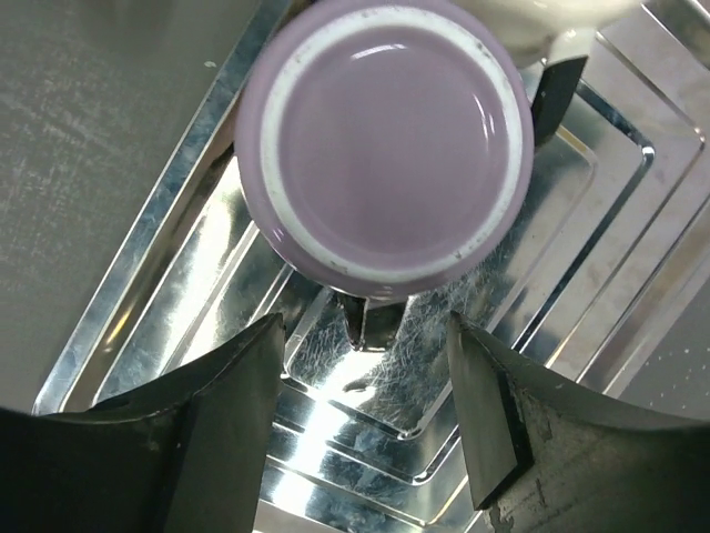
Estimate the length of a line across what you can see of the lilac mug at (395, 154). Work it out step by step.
Physical size: about 7.9 cm
Edges: (236, 154), (533, 154)
Apparent size = 533 - 236 = 297 px
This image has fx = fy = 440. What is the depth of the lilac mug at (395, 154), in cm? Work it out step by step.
Depth = focal length * physical size / apparent size = 440 * 7.9 / 297 = 11.7 cm
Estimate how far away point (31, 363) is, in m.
0.194
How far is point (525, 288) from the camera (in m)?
0.226
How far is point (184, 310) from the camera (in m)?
0.200
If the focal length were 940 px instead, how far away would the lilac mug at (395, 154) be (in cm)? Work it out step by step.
Depth = focal length * physical size / apparent size = 940 * 7.9 / 297 = 25.0 cm
